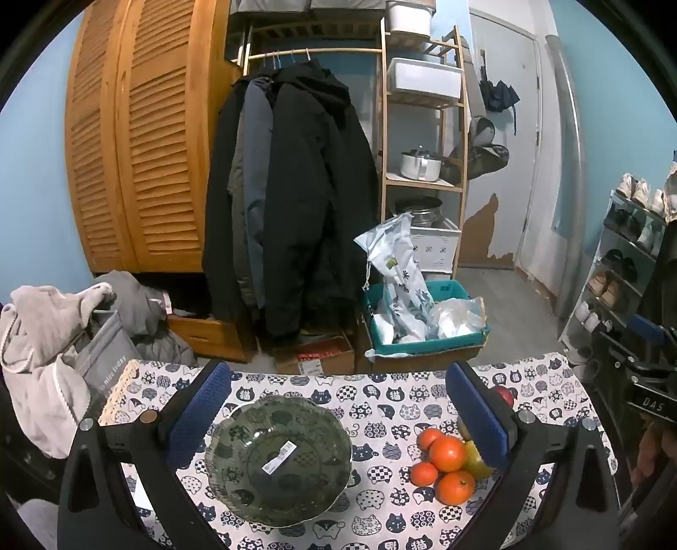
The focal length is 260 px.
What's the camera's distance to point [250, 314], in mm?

That's 768 millimetres.

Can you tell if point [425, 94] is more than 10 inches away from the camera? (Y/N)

Y

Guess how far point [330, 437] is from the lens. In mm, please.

It's 378 millimetres away.

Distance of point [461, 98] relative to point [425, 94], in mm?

Close to 154 millimetres.

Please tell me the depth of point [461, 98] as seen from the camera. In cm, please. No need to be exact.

It's 64 centimetres away.

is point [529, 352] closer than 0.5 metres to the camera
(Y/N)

N

